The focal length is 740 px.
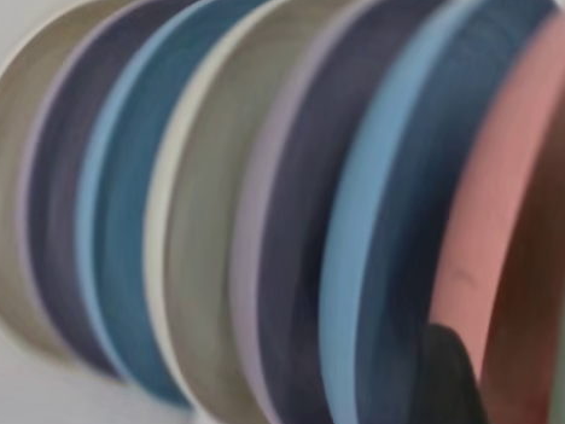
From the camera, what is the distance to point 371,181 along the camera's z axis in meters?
0.222

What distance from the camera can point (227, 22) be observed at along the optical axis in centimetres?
29.9

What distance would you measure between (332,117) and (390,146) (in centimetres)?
3.3

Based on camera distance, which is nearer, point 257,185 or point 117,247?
point 257,185

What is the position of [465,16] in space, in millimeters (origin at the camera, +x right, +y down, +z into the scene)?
(62, -66, 250)

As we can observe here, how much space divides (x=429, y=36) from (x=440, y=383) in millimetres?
169

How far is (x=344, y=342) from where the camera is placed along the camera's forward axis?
21.8 cm

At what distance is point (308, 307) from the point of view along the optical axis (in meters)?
0.242

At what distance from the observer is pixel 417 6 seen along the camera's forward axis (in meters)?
0.285

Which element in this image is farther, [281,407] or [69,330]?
[69,330]

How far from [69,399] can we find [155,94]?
11.38 inches

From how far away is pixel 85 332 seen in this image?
29.5 centimetres

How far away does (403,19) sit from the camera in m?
0.280

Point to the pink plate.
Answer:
[536, 201]

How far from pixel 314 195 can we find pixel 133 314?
0.276ft

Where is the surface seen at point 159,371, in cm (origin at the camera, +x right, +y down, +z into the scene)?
(-4.6, 6.0, 28.2)

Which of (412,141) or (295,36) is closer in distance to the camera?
(412,141)

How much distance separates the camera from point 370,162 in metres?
0.226
